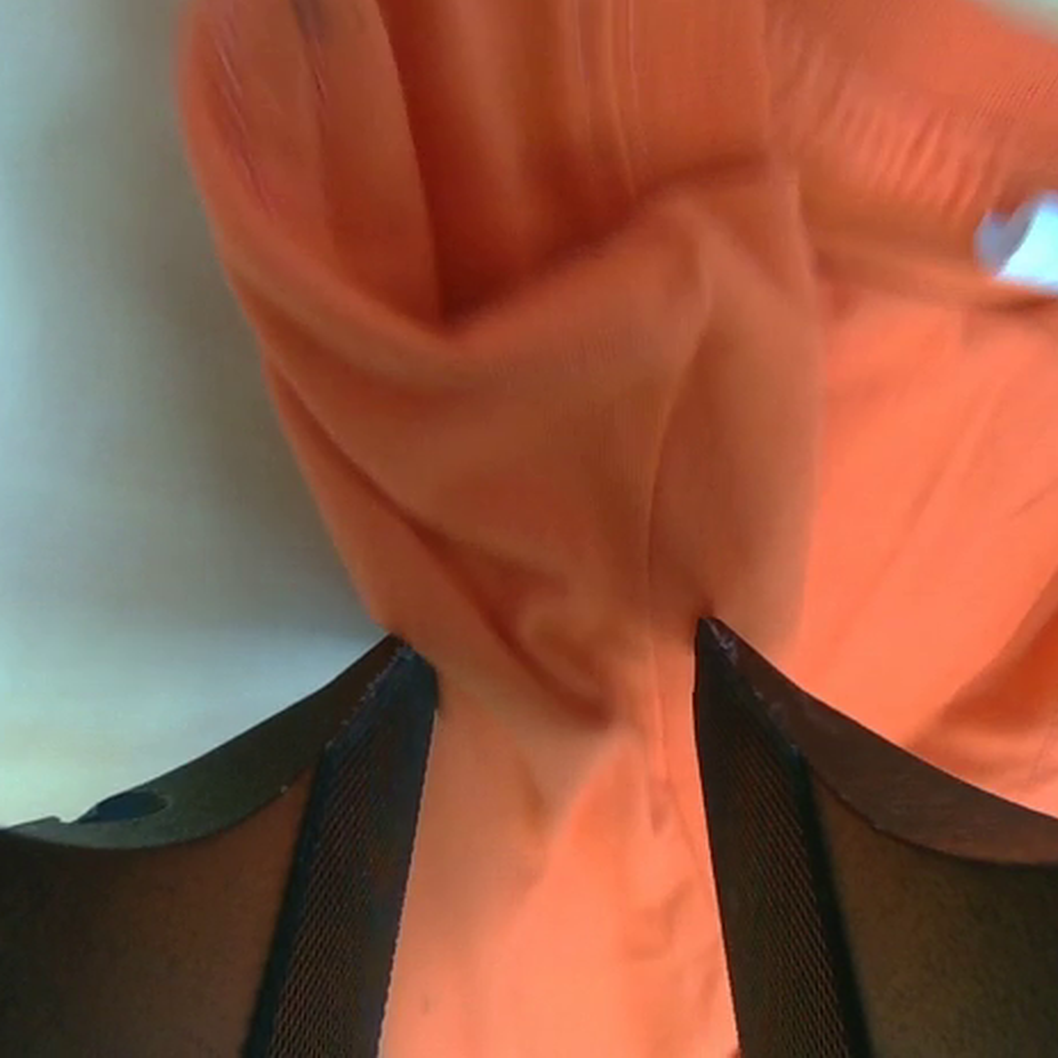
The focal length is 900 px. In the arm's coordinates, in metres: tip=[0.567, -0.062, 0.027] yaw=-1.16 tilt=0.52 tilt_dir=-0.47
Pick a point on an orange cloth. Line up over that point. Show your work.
Orange cloth: at (576, 535)
Where the gripper would land: (561, 638)
Error right in the image ≈ 0.004 m
Error up in the image ≈ 0.018 m
Image right, in the arm's axes = (cos(yaw), sin(yaw)) = (cos(-1.16), sin(-1.16)) = (0.399, -0.917)
Image up, in the arm's axes = (-sin(yaw), cos(yaw)) = (0.917, 0.399)
Move = error right × image right + error up × image up = 0.004 × (0.399, -0.917) + 0.018 × (0.917, 0.399) = (0.018, 0.004) m
Target = tip + move = (0.567, -0.062) + (0.018, 0.004) = (0.585, -0.058) m
Length of the move = √(0.018² + 0.004²) = 0.018 m
Already lined up (within 0.02 m)? 0.018 < 0.02, so yes
